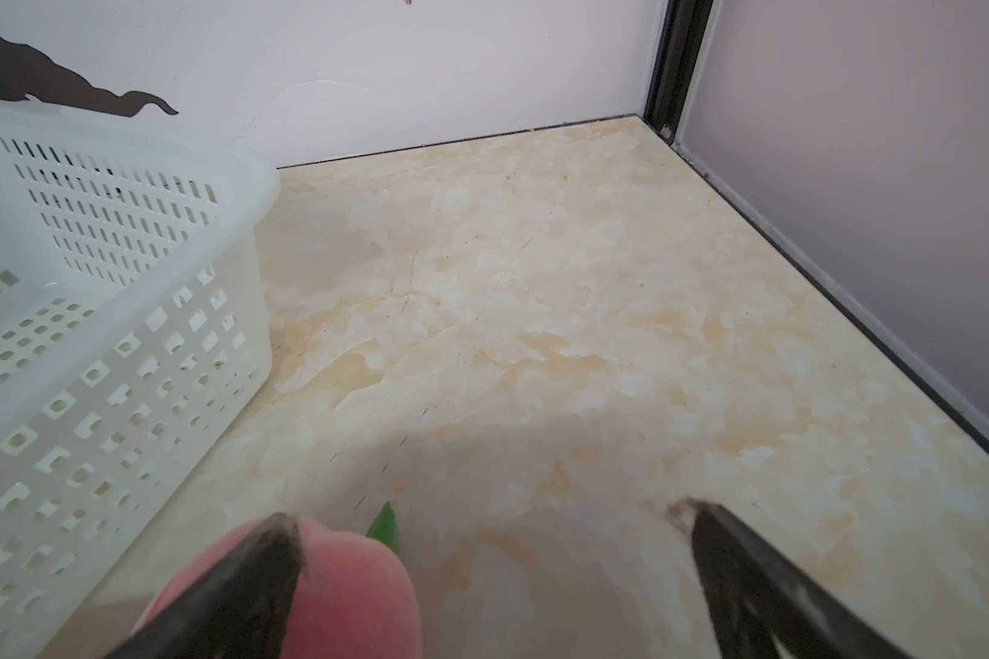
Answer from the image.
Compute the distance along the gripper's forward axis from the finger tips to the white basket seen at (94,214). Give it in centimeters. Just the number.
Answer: 16.4
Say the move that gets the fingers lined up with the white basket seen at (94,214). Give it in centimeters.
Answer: left: 23.2 / up: 2.6
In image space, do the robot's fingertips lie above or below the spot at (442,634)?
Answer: above
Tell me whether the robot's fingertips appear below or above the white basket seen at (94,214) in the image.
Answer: below
